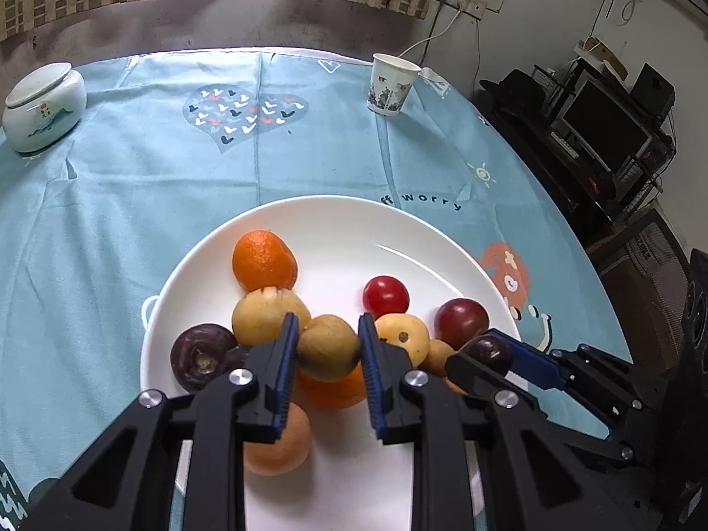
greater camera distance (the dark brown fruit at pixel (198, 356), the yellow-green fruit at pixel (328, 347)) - the dark brown fruit
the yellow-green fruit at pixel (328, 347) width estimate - 2.3 cm
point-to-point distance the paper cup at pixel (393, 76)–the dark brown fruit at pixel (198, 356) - 40.2 cm
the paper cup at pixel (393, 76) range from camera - 36.4 cm
